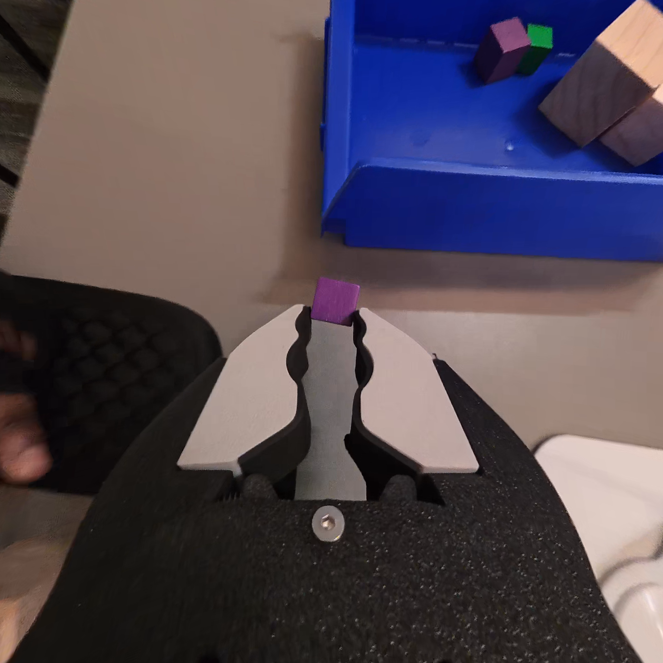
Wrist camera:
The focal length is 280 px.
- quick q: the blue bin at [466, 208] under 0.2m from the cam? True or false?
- true
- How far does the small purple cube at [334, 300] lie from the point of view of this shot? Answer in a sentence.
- The camera is 0.129m from the small purple cube at [334, 300].
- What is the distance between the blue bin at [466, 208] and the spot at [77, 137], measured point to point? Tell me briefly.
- Estimated: 0.282m.
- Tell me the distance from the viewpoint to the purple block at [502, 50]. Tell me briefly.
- 0.207m.
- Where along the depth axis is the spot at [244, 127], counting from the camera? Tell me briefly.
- Estimated at 0.219m.
